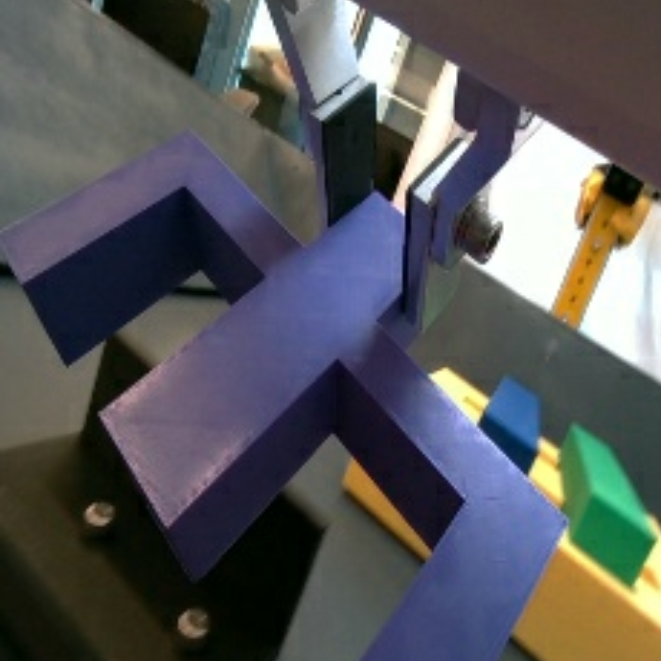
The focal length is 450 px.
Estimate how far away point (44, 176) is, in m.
0.329
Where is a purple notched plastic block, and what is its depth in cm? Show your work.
Location: (214, 435)
Opposite edges: (159, 516), (421, 373)
Size in pixels = sqrt((421 - 159)^2 + (516 - 373)^2) = 298 px
True size: about 9.9 cm
Distance = focal length * true size / size in pixels = 450 * 9.9 / 298 = 14.9 cm
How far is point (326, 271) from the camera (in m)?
0.194
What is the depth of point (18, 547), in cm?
14.8
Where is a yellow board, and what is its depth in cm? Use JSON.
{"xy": [653, 650], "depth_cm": 23.4}
